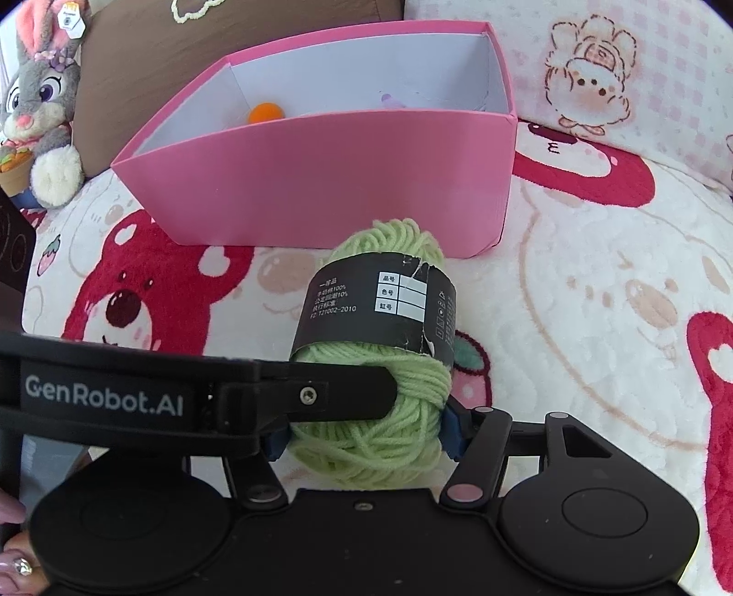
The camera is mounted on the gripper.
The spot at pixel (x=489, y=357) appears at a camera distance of eighteen centimetres.
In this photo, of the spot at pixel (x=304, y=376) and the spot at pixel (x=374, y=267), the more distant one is the spot at pixel (x=374, y=267).
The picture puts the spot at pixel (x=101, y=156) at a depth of forty-two centimetres.
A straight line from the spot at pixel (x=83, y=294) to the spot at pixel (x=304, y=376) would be thirty-six centimetres long.
